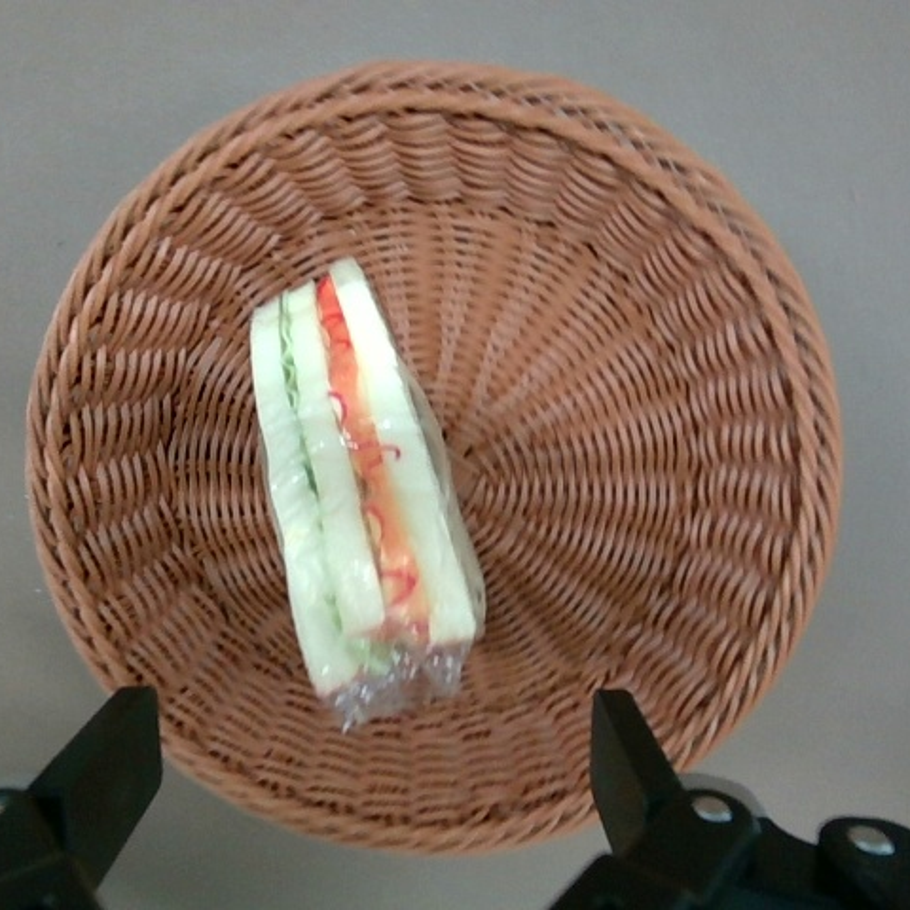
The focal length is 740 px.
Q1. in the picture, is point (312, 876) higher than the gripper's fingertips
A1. No.

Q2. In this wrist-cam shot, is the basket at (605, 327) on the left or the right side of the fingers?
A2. That's right.

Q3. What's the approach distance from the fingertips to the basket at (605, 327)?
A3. Close to 14.1 cm.

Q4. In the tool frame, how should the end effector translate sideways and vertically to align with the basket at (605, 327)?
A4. You'd move 8.0 cm to the right and 8.4 cm up.

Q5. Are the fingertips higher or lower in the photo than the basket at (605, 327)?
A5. The fingertips are lower in the photo.

